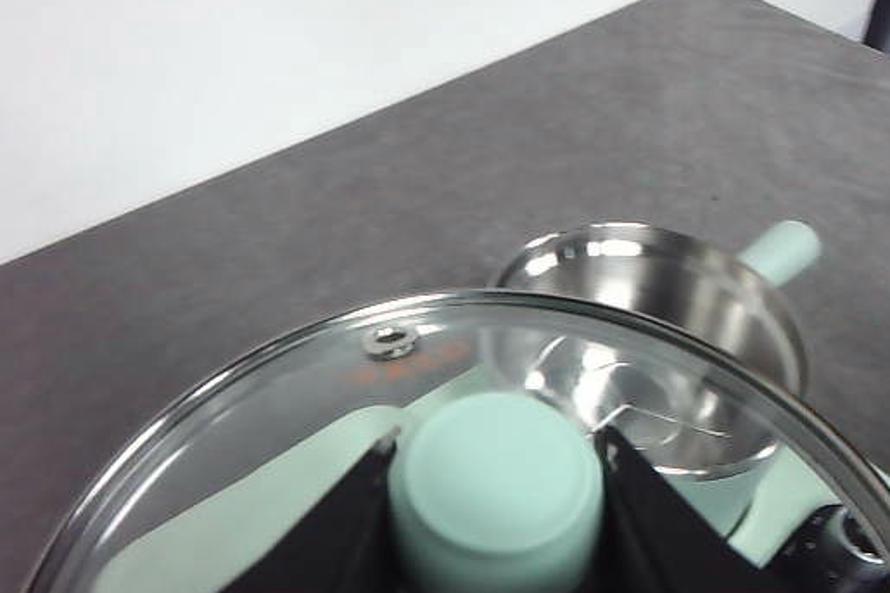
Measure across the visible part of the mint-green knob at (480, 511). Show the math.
Physical size ≈ 2.8 cm
Endpoints: (393, 511), (600, 511)
Size in the image = 600 - 393 = 207 px
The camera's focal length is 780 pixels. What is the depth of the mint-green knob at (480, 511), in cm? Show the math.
Depth = focal length × physical size / size in the image = 780 × 2.8 / 207 = 10.6 cm
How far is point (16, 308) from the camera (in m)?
0.549
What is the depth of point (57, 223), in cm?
59.7
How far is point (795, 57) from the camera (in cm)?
87.5
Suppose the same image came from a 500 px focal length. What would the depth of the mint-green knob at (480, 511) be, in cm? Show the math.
Depth = focal length × physical size / size in the image = 500 × 2.8 / 207 = 6.8 cm
